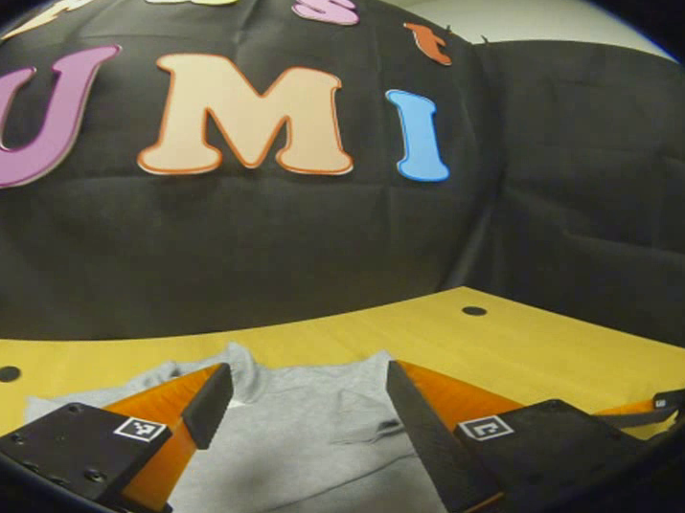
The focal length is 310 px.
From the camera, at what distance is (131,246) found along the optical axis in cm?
36.8

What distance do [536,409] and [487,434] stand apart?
0.079 ft

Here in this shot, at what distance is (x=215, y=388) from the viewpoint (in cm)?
11.2

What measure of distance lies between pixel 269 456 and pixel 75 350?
1.299 ft

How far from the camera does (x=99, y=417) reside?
57 millimetres

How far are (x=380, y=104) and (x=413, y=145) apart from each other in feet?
0.379

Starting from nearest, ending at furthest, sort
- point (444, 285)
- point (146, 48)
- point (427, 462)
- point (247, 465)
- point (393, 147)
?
point (427, 462)
point (247, 465)
point (146, 48)
point (393, 147)
point (444, 285)

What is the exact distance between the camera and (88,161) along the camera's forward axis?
0.296 meters

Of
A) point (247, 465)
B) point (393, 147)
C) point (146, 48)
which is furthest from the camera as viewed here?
point (393, 147)

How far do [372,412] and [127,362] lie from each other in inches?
14.73

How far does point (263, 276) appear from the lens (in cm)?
51.1

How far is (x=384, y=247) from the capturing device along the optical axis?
0.628 meters

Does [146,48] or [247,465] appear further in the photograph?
[146,48]

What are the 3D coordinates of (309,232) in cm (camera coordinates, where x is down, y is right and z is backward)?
(-4.8, -5.6, -52.8)

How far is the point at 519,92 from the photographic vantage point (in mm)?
615

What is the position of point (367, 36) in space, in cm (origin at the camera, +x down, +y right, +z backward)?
(-52.9, 6.7, -49.2)

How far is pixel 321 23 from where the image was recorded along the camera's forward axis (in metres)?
0.446

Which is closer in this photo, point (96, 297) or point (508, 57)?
point (96, 297)

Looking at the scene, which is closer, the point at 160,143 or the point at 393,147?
the point at 160,143

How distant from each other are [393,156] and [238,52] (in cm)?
36.8

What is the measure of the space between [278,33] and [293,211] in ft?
1.269

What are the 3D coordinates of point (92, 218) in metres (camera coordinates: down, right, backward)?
(-0.061, -0.348, -0.322)

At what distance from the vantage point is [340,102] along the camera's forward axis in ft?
1.632
